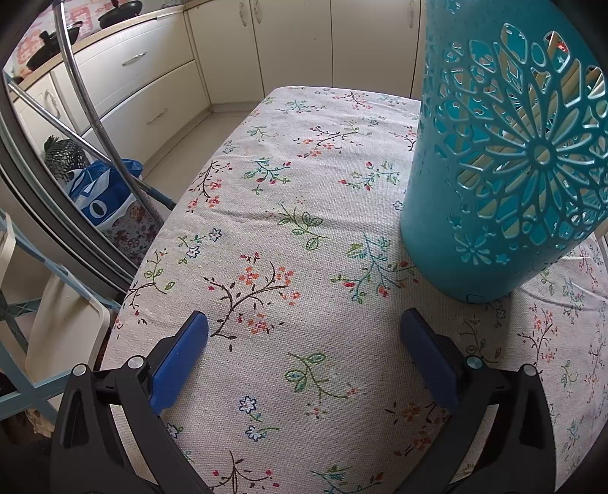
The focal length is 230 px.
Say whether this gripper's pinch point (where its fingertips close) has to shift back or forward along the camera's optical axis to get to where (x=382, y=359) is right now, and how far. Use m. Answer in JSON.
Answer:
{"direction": "back", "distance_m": 0.030}

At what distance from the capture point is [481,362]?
2.34 inches

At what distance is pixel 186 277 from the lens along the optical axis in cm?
12.8

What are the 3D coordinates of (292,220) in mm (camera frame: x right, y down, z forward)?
(-6, -17, 149)

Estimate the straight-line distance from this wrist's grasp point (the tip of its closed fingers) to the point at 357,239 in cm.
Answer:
5.2

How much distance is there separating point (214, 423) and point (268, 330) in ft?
0.19

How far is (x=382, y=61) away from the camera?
73.3 centimetres

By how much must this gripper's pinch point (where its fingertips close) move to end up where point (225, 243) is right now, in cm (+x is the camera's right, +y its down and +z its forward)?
(-4.8, -3.7, 1.1)

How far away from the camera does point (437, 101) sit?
0.06 meters

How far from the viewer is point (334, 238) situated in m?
0.14

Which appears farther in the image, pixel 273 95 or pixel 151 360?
pixel 273 95

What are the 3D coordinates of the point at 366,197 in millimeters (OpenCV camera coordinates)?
(45, -35, 158)

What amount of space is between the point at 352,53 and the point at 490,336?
3.642 feet

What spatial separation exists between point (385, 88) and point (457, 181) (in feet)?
3.59

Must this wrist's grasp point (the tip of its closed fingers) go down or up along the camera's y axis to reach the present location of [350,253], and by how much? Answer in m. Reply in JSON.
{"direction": "up", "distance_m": 0.031}

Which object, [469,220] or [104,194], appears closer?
[469,220]

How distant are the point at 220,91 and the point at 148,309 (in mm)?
1380

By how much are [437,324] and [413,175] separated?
0.08 m

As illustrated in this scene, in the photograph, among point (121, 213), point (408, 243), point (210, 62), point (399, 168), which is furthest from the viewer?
point (210, 62)

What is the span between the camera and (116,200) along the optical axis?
16.91 inches

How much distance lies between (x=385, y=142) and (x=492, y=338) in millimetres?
186

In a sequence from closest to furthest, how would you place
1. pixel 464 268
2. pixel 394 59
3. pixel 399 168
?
pixel 464 268, pixel 399 168, pixel 394 59

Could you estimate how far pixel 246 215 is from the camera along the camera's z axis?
153 millimetres

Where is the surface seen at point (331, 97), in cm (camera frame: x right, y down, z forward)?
(3.7, -19.4, 25.7)

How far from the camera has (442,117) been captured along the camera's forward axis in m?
0.07

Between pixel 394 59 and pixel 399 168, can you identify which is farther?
pixel 394 59

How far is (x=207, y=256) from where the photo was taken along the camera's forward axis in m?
0.14
